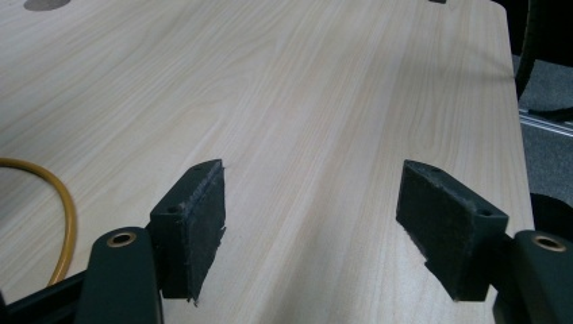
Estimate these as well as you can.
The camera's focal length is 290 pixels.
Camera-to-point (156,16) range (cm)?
33.0cm.
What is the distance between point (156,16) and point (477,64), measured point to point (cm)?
The distance is about 34.9cm.
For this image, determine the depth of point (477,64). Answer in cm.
Around 29.3cm.
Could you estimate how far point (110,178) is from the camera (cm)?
Around 19.5cm.
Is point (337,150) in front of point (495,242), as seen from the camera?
no
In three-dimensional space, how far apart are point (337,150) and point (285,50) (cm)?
Around 13.5cm, point to point.
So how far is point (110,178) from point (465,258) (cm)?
Around 20.4cm.
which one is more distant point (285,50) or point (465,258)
It would be point (285,50).
